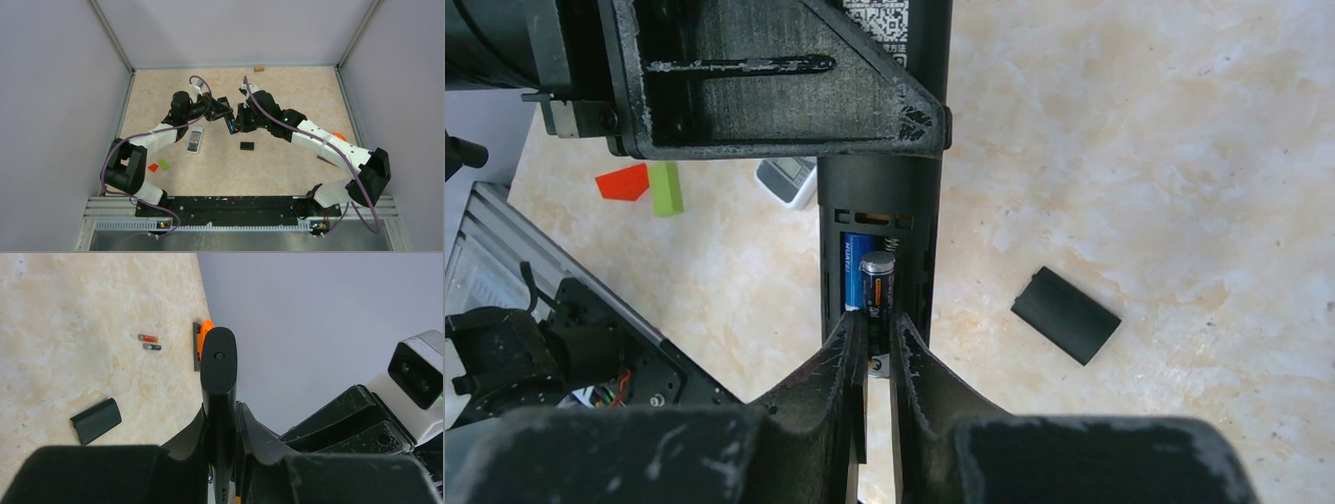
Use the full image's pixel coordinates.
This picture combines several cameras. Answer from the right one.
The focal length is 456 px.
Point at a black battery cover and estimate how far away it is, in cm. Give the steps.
Pixel: (1064, 316)
Opposite edges: (1026, 285), (1103, 343)
Size in the image = √((1103 − 1026)² + (343 − 285)²) = 96 px
Actual size ≈ 6.2 cm
Distance = focal length × actual size ÷ size in the image = 456 × 6.2 ÷ 96 = 29.5 cm
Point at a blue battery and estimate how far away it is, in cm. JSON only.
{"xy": [851, 276], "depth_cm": 14.7}
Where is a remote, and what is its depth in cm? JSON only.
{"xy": [878, 195], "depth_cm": 13.8}
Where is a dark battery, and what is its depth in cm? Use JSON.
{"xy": [878, 281], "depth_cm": 13.7}
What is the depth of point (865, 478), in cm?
37.4
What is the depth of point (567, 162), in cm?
50.4
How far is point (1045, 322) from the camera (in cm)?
31.3
